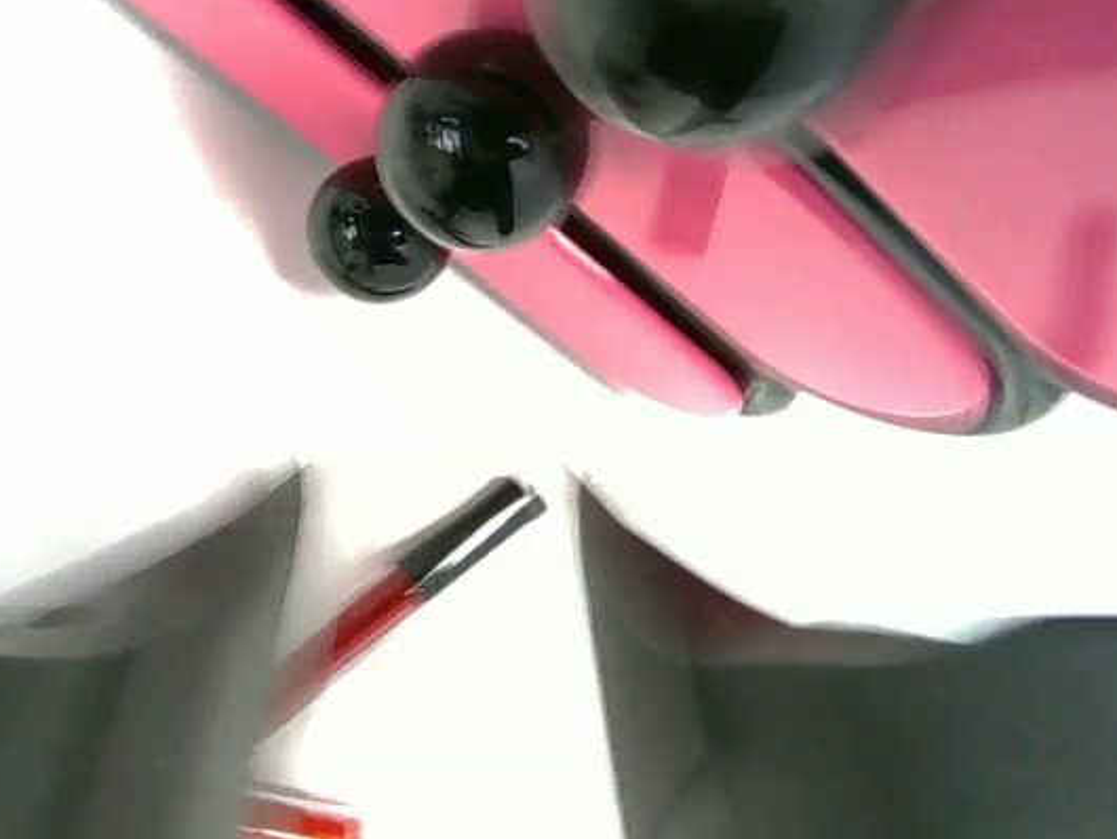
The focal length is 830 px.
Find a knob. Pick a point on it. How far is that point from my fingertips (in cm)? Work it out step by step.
Where the fingertips would meet: pixel (437, 471), depth ≈ 14.9 cm
Knob: pixel (376, 260), depth ≈ 16.4 cm
Ahead = object depth - fingertip depth = 16.4 - 14.9 = 1.5 cm
Right of the fingertips ≈ -1.3 cm
Down from the fingertips ≈ -4.0 cm
Distance = √(ahead² + right² + down²) = √(1.5² + (-1.3)² + (-4.0)²) = 4.5 cm
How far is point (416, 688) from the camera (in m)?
0.210
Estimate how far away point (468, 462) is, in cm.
21.3
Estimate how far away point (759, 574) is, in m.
0.240
